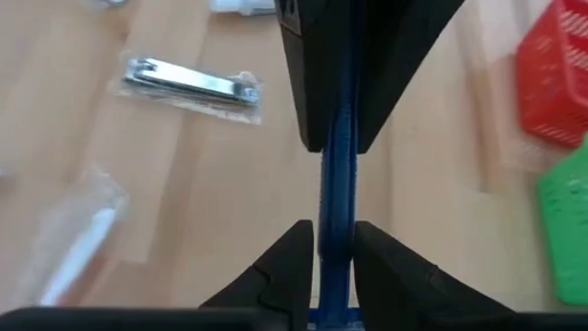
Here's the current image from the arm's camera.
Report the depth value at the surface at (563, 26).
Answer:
Approximately 0.271 m.
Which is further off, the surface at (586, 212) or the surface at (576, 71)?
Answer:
That's the surface at (576, 71).
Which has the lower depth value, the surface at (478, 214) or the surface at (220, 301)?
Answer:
Should be the surface at (220, 301).
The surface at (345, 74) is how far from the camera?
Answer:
It's about 0.101 m away.
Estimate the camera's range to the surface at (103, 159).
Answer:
It's 0.204 m away.
